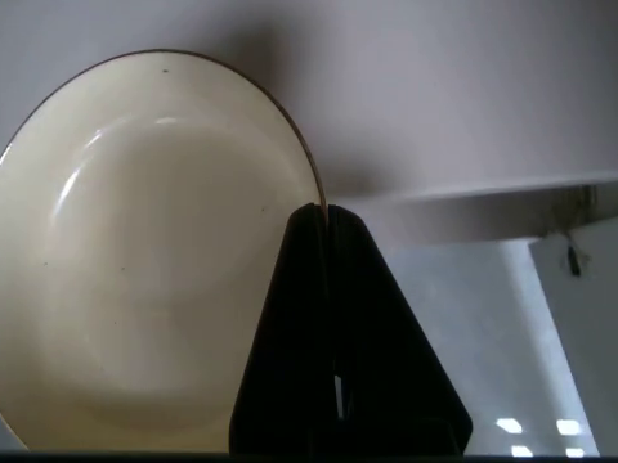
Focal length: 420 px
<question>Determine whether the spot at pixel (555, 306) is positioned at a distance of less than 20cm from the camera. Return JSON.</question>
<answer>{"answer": false}</answer>
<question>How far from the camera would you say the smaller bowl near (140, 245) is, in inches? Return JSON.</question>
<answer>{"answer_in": 7}</answer>
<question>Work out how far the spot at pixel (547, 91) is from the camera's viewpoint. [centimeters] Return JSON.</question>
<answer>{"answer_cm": 19}</answer>
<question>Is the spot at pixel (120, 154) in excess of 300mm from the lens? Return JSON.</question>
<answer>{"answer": false}</answer>
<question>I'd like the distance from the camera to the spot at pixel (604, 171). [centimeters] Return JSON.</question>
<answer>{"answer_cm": 18}</answer>
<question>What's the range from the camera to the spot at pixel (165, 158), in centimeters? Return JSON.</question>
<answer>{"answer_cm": 17}</answer>
